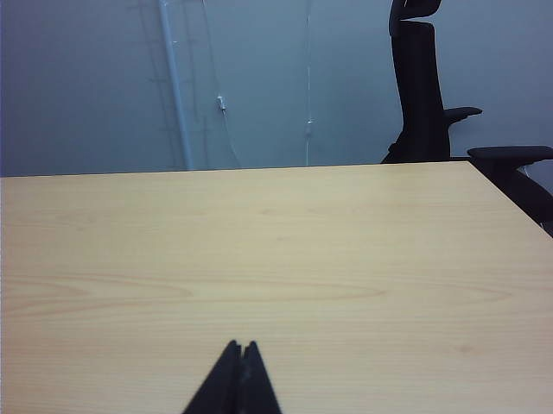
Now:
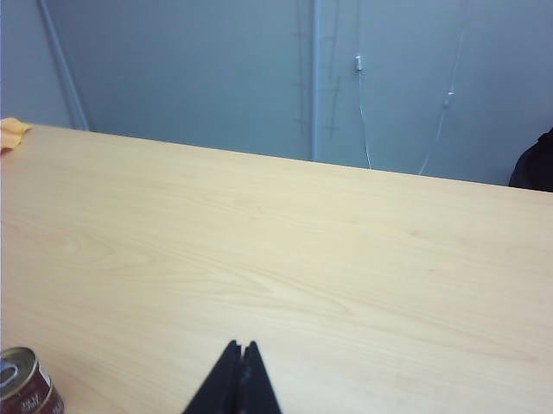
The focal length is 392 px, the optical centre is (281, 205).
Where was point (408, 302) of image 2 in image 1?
[254, 271]
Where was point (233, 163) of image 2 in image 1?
[65, 184]
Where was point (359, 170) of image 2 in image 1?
[210, 172]
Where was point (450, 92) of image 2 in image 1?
[310, 121]
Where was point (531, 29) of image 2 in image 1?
[364, 58]
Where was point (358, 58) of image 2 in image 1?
[220, 98]
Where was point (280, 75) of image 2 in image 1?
[144, 121]
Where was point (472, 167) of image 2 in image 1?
hidden
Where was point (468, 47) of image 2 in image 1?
[316, 79]
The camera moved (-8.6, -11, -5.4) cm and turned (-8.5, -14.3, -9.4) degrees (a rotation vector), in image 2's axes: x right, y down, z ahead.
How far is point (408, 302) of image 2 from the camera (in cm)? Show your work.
In image 1: (254, 271)
Lens distortion: small
Corrected for the turn = (254, 271) rotated by (8.5, 14.3, 9.4) degrees = (346, 215)
Shift in y = 215 - 302 = -87 px
Pixels from centre = 215 - 205 = 10 px
Depth = (focal length * move down - pixels from centre * move ahead) / shift = (392 * (-11) - 10 * (-5.4)) / (-87) = (-4312 - (-54)) / (-87) = -4258 / (-87) = 48.9 cm
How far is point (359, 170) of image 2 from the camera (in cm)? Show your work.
In image 1: (210, 172)
Lens distortion: small
Corrected for the turn = (210, 172) rotated by (8.5, 14.3, 9.4) degrees = (319, 110)
Shift in y = 110 - 170 = -60 px
Pixels from centre = 110 - 205 = -95 px
Depth = (focal length * move down - pixels from centre * move ahead) / shift = (392 * (-11) - (-95) * (-5.4)) / (-60) = (-4312 - 513) / (-60) = -4825 / (-60) = 80.4 cm
